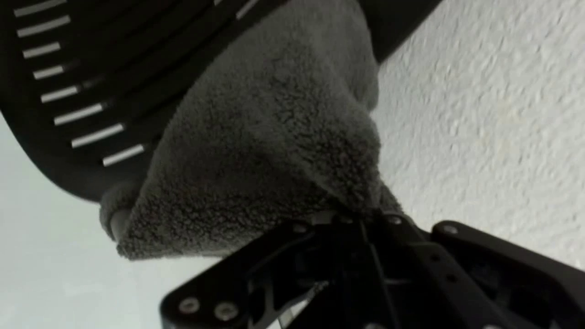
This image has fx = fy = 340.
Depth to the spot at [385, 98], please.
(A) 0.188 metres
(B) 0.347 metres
B
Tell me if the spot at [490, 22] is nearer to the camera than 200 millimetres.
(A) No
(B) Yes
A
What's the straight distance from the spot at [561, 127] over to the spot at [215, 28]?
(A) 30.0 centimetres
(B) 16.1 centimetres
A
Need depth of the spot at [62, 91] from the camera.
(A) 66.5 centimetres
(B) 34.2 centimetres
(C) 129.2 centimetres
B
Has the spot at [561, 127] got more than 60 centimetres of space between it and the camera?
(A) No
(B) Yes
A
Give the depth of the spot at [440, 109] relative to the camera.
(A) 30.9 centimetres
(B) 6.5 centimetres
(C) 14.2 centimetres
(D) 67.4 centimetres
A
